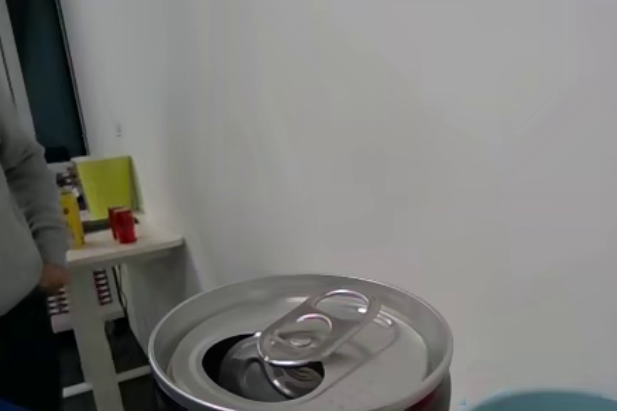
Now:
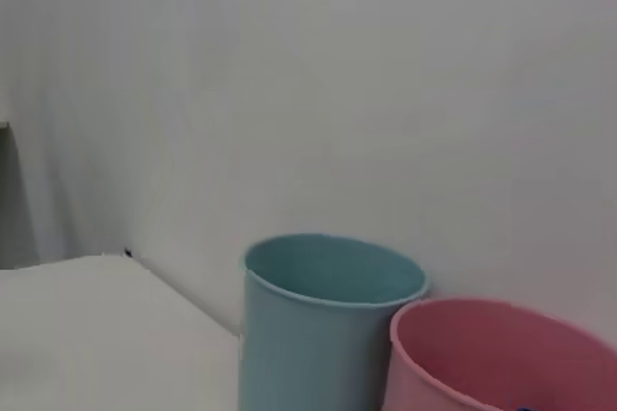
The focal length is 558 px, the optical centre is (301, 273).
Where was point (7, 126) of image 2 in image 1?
[183, 241]
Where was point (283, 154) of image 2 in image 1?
[469, 277]
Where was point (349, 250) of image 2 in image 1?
[581, 410]
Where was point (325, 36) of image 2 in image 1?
[508, 140]
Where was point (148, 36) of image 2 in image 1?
[303, 154]
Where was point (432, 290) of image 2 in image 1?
out of view
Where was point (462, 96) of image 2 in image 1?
out of view
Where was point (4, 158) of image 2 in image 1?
[184, 271]
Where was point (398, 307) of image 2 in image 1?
out of view
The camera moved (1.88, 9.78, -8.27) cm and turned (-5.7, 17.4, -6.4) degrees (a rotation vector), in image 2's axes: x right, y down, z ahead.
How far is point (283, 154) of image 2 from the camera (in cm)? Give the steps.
Same point in image 1: (469, 277)
Lens distortion: small
Corrected for the turn = (469, 277) rotated by (5.7, -17.4, 6.4) degrees = (297, 231)
Parallax in y = 231 - 154 = 77 px
Pixels from centre = 231 - 273 = -42 px
Depth = (focal length * move down - pixels from centre * move ahead) / parallax = (558 * 9.78 - (-42) * (-8.27)) / 77 = (5457.24 - 347.34) / 77 = 5109.9 / 77 = 66.4 cm
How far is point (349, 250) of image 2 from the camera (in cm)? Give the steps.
Same point in image 1: (581, 410)
Lens distortion: small
Corrected for the turn = (581, 410) rotated by (5.7, -17.4, 6.4) degrees = (377, 361)
Parallax in y = 361 - 250 = 111 px
Pixels from centre = 361 - 273 = 88 px
Depth = (focal length * move down - pixels from centre * move ahead) / parallax = (558 * 9.78 - 88 * (-8.27)) / 111 = (5457.24 - (-727.76)) / 111 = 6185 / 111 = 55.7 cm
